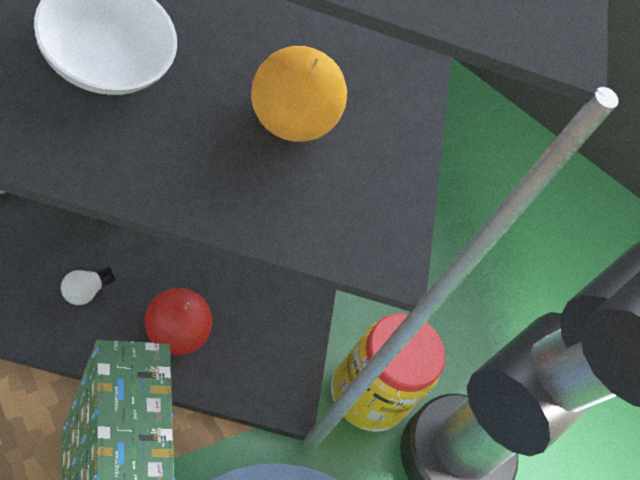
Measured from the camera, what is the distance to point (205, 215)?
38.12 inches

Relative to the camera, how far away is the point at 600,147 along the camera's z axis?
1.535 metres

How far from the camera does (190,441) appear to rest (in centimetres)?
119.4

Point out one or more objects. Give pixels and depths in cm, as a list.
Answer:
- bulb [85,284]: 119.4 cm
- jar [396,380]: 117.0 cm

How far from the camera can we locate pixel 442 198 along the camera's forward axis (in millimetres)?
1451

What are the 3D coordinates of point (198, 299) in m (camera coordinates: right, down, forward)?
(-0.119, 0.058, 1.200)

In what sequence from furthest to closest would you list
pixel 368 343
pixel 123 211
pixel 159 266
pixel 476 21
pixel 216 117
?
pixel 159 266
pixel 368 343
pixel 216 117
pixel 123 211
pixel 476 21

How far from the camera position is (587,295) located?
982 mm

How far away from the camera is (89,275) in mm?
1204

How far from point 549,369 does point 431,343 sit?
0.178 m

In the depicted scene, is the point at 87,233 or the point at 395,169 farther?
the point at 87,233

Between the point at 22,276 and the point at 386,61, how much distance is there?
42.0 cm

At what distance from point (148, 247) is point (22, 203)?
0.446ft

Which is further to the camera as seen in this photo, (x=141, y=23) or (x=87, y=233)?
(x=87, y=233)

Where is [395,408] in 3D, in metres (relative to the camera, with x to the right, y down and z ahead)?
(0.075, 0.166, 1.208)

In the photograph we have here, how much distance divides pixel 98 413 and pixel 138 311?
27.9 cm

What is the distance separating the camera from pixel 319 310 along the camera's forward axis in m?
1.305

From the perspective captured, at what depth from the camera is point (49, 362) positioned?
117.8cm
